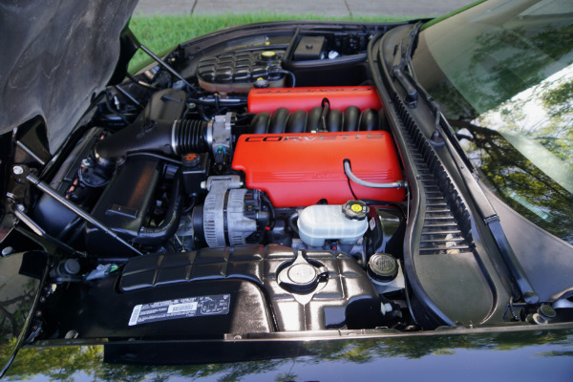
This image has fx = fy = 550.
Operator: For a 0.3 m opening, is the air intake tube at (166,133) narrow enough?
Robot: yep
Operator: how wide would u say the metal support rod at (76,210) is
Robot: approximately 0.02 m
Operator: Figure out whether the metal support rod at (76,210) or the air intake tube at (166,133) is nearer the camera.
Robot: the metal support rod
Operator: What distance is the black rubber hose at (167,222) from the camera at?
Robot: approximately 1.66 m
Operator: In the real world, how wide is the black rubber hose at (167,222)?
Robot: approximately 0.05 m
